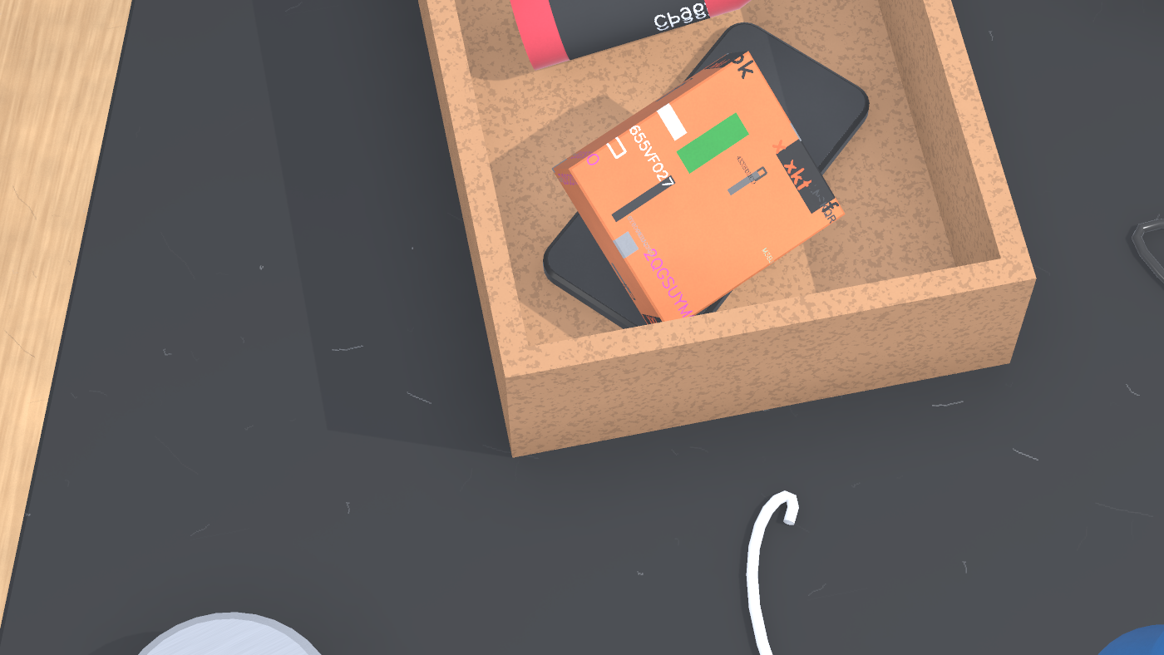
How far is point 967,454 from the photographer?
1.05 m

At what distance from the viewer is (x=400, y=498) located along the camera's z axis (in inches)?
41.19

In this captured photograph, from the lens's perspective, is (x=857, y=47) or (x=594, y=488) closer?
(x=594, y=488)

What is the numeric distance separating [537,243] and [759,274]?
9.0 cm

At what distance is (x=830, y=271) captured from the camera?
108.3 centimetres

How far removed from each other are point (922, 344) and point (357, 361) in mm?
222

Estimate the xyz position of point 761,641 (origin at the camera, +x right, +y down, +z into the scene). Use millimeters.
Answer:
(67, 118, 1015)

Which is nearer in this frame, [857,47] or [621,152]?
[621,152]

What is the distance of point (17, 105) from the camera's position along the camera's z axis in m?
2.09

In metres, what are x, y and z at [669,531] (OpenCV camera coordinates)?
(0.034, 0.078, 1.039)

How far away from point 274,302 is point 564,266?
4.62 inches

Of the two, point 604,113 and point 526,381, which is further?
point 604,113

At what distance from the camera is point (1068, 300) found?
3.542 ft

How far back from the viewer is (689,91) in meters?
1.03

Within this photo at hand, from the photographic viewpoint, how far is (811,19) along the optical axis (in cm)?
113.4

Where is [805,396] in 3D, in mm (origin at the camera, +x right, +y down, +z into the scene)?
(87, 27, 1057)

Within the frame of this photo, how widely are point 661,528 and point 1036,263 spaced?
0.622ft

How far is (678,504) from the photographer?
3.424 feet

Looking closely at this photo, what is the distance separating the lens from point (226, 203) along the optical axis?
1.10 meters

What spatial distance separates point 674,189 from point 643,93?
0.10m

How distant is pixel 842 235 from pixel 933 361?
7.1 centimetres
